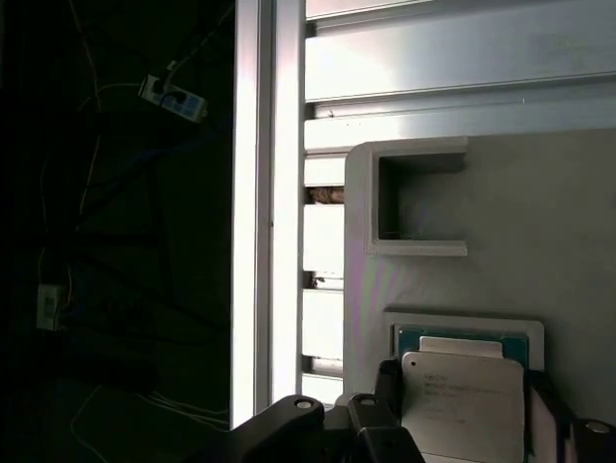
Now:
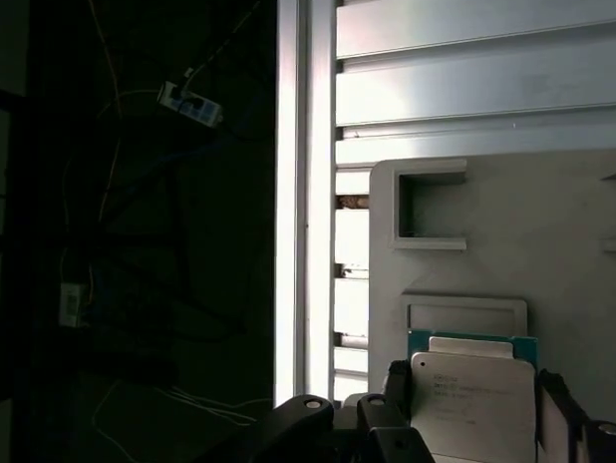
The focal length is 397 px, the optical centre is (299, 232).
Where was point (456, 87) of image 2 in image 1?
[452, 52]
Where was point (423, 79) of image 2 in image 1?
[412, 43]
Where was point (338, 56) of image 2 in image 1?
[308, 16]
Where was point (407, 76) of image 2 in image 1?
[393, 39]
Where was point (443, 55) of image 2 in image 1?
[436, 13]
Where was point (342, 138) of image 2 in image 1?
[313, 117]
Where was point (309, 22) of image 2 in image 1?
out of view
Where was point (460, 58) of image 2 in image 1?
[457, 16]
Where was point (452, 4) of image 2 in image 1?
out of view
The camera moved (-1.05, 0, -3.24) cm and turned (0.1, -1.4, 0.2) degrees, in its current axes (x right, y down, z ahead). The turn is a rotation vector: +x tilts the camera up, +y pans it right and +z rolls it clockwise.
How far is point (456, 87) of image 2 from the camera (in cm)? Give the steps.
Match in image 1: (452, 52)
Lens distortion: small
Without the rotation = (452, 52) rotated by (-0.1, 1.4, -0.2) degrees = (462, 51)
Parallax in y = 51 - 87 = -36 px
Pixels from centre = 51 - 232 = -181 px
Depth = (focal length × move down - pixels from centre × move ahead) / parallax = (397 × 0 - (-181) × (-3.24)) / (-36) = (0 - 586.44) / (-36) = -586.44 / (-36) = 16.3 cm
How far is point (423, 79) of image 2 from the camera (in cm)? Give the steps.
Match in image 1: (412, 43)
Lens distortion: small
Without the rotation = (412, 43) rotated by (-0.1, 1.4, -0.2) degrees = (422, 42)
Parallax in y = 42 - 79 = -37 px
Pixels from centre = 42 - 232 = -190 px
Depth = (focal length × move down - pixels from centre × move ahead) / parallax = (397 × 0 - (-190) × (-3.24)) / (-37) = (0 - 615.6) / (-37) = -615.6 / (-37) = 16.6 cm
